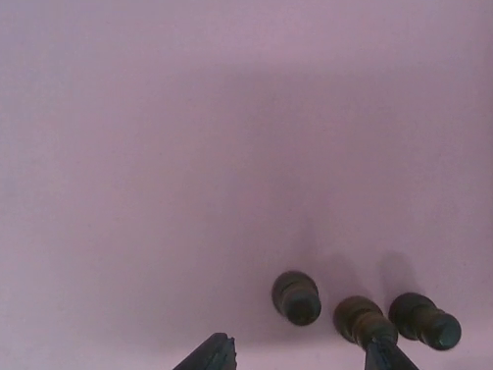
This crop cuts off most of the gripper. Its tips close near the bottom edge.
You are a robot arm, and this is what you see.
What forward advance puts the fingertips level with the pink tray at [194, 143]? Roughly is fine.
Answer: roughly 2 inches
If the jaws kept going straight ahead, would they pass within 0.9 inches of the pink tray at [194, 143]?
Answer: no
